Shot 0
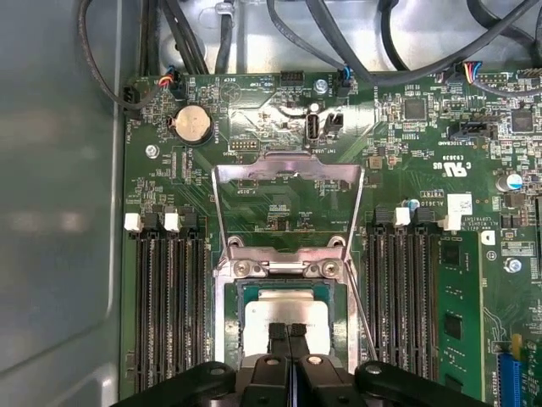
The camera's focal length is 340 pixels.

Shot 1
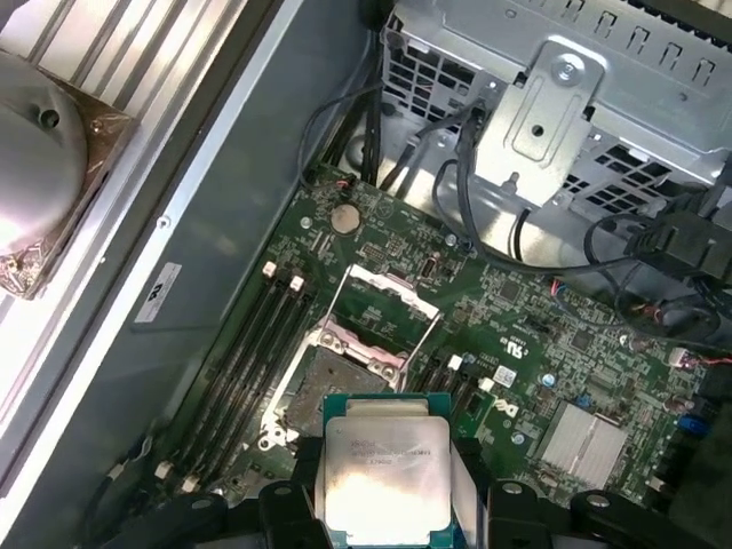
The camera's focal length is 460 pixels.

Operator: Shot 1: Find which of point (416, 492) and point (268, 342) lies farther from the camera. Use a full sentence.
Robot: Comparing point (268, 342) and point (416, 492), the more distant object is point (268, 342).
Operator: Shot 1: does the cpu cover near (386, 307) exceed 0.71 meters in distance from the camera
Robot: no
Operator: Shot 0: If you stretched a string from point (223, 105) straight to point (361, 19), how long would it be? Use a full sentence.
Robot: Point (223, 105) and point (361, 19) sit about 0.100 meters from each other.
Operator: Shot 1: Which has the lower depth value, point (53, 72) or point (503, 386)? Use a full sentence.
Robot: Of point (53, 72) and point (503, 386), the lower depth value goes to point (503, 386).
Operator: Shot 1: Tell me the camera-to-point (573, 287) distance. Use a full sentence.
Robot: The distance from the camera to point (573, 287) is 0.311 meters.
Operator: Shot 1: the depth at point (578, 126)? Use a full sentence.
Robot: Measured from the camera, point (578, 126) is 0.234 meters away.
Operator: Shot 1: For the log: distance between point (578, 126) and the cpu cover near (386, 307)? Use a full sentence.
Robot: The vector from point (578, 126) to the cpu cover near (386, 307) has a length of 0.157 meters.
